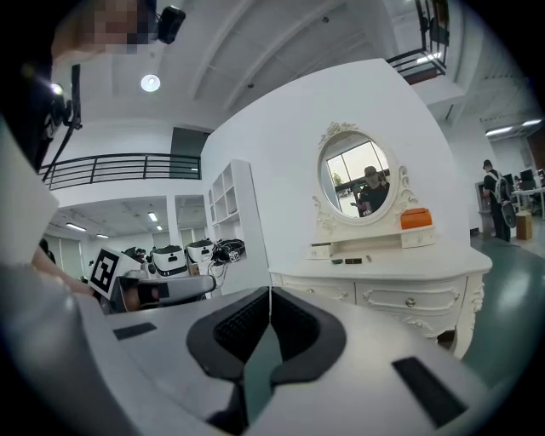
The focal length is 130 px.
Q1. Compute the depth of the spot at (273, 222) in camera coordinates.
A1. 133 cm

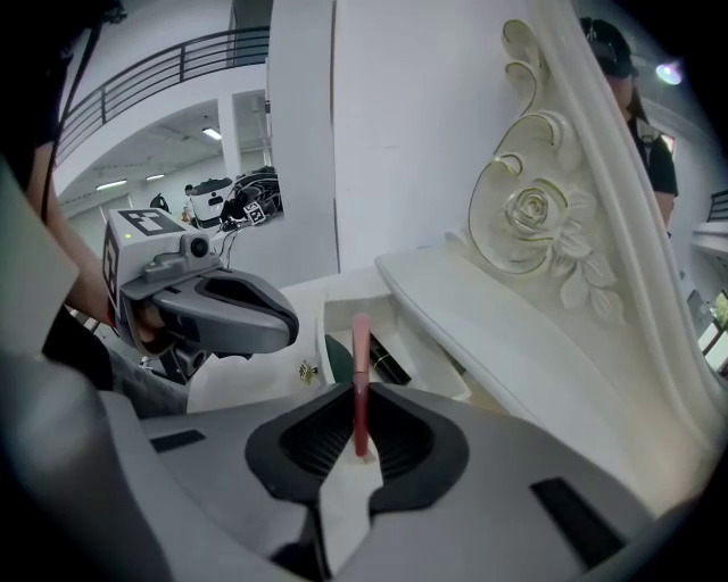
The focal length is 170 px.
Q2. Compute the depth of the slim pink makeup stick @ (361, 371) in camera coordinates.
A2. 11 cm

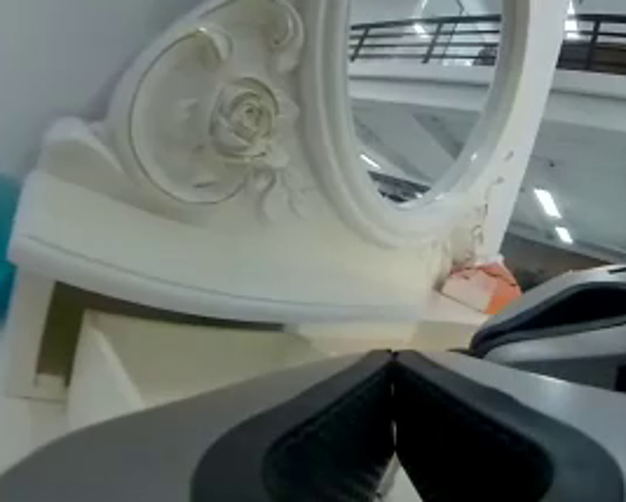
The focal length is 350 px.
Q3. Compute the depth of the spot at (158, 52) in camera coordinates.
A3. 22 cm

